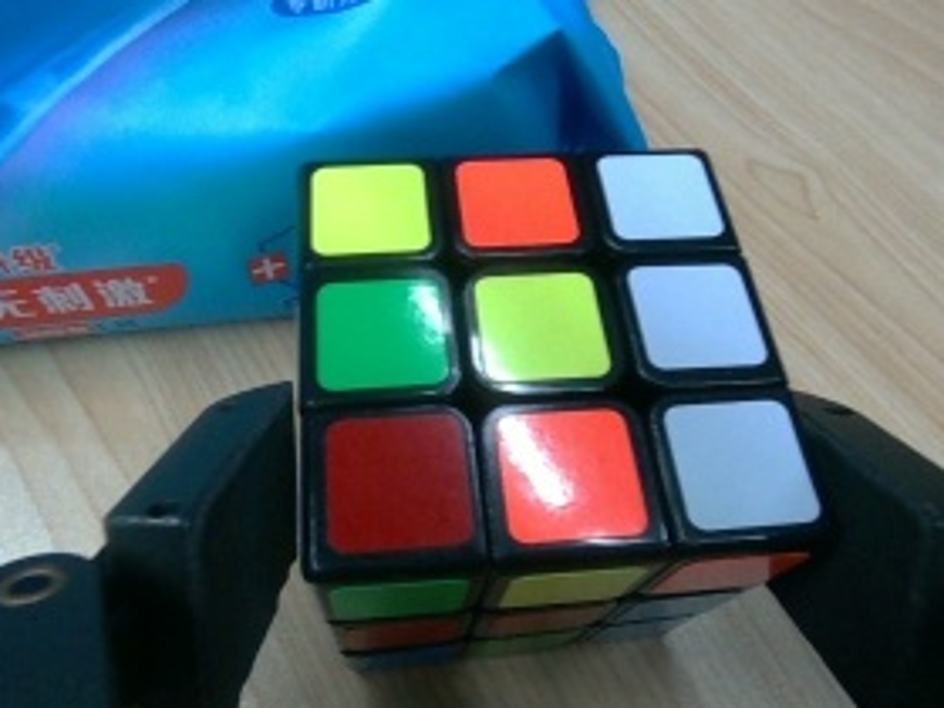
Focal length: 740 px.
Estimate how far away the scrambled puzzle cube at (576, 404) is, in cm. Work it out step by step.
Actual size ≈ 4.8 cm
Edge pixels: (301, 417), (786, 395)
Size in the image = √((786 − 301)² + (417 − 395)²) = 485 px
Distance = focal length × actual size ÷ size in the image = 740 × 4.8 ÷ 485 = 7.3 cm
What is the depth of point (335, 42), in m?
0.101
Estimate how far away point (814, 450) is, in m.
0.075
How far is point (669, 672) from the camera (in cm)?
12.2
